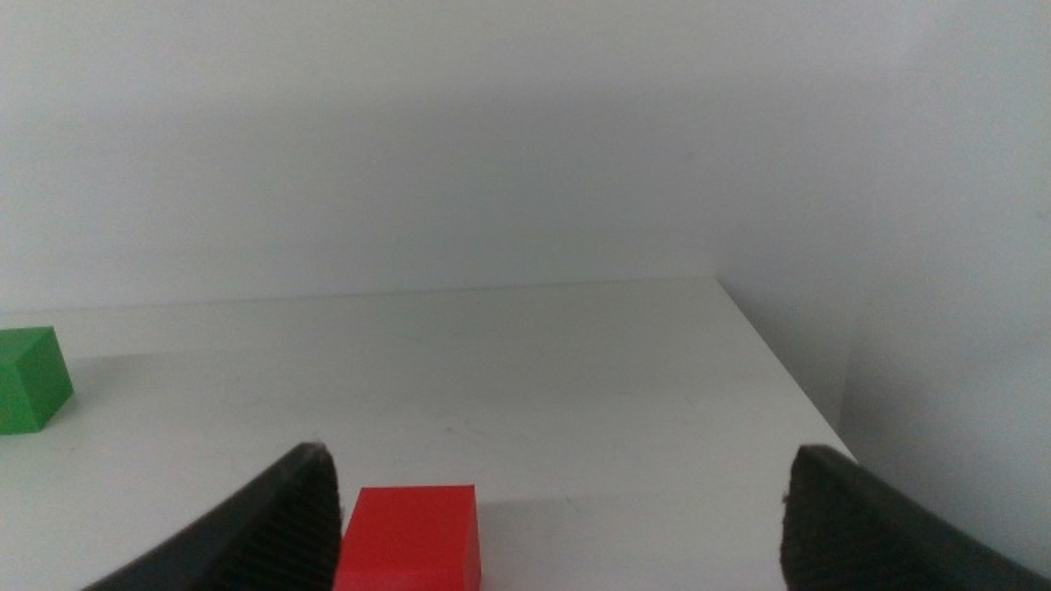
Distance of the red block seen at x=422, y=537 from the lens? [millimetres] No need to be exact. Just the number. 300
